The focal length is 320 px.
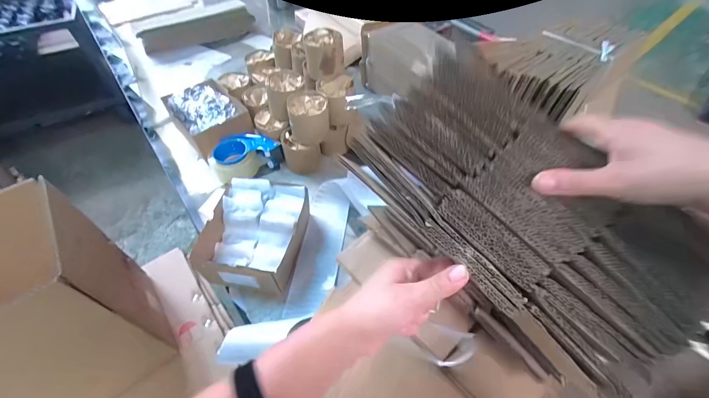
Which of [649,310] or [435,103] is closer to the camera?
[649,310]

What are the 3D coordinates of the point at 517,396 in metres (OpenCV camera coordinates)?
(0.198, 0.241, 0.385)

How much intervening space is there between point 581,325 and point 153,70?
122.2cm

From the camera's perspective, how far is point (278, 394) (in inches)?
9.78

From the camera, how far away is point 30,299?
45.3 cm

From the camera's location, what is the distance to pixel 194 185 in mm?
742

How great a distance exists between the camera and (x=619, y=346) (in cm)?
25.5

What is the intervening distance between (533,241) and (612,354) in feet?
0.346

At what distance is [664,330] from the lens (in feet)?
0.827

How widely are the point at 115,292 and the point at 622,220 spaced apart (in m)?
0.755

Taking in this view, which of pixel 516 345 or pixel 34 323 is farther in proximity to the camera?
pixel 34 323

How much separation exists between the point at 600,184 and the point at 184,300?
784 millimetres

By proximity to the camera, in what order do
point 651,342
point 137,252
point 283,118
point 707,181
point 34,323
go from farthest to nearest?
point 137,252 > point 283,118 > point 34,323 > point 651,342 > point 707,181

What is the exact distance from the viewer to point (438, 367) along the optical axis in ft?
1.319

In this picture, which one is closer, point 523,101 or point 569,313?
point 569,313

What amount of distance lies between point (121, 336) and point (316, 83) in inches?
25.78

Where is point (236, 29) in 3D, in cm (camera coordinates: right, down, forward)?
(-45.1, -65.0, 121.2)

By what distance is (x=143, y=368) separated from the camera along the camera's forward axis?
657 millimetres

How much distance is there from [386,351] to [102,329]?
20.95 inches

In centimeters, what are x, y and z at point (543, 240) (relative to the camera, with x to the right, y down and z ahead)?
(16.5, 3.6, 27.5)

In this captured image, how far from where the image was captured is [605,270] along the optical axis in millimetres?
267

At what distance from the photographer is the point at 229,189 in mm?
634

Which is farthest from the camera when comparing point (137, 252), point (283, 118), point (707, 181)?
point (137, 252)
